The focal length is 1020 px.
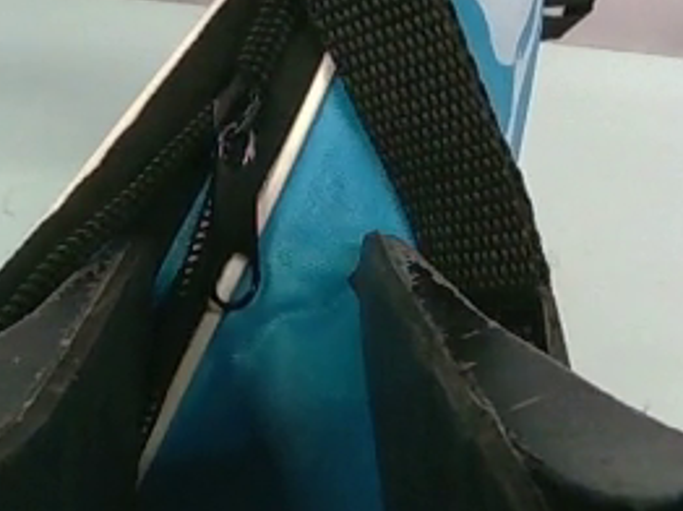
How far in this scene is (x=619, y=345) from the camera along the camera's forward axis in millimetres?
456

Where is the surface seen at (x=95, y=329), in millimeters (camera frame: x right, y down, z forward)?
(-26, 8, 106)

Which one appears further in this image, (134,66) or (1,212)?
(134,66)

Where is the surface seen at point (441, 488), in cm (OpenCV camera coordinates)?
(0.8, 1.9, 8.8)

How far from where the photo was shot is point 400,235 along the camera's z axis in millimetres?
141

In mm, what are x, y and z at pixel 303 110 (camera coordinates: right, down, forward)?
(-5, -19, 135)

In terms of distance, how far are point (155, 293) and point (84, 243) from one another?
0.011 metres

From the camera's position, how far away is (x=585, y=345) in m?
0.447

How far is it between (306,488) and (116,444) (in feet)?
0.108

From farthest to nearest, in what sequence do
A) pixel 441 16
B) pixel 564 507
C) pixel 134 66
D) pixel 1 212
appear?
pixel 134 66 → pixel 1 212 → pixel 441 16 → pixel 564 507

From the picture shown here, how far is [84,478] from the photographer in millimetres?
97

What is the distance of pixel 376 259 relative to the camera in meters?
0.134

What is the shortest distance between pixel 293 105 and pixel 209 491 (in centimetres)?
5.2

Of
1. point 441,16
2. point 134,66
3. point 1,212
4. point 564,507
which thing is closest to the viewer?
point 564,507

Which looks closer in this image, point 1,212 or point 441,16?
point 441,16

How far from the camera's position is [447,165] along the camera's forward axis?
0.441ft

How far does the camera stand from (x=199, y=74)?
13.7 centimetres

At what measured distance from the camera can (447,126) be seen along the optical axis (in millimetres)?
134

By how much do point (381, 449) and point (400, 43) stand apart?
52 mm

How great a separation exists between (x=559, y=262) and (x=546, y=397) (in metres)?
0.394

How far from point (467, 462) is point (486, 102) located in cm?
6.8

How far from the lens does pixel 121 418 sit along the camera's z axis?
0.118m
